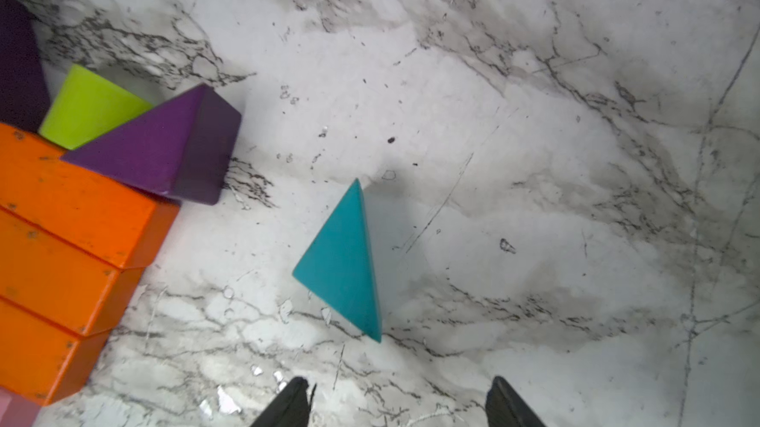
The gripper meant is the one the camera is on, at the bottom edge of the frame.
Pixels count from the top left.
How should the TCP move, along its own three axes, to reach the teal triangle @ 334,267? 2.5 centimetres left, then 3.1 centimetres up, then 2.7 centimetres forward.
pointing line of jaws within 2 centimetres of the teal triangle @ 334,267 Nope.
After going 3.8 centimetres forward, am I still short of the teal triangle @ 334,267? Nope.
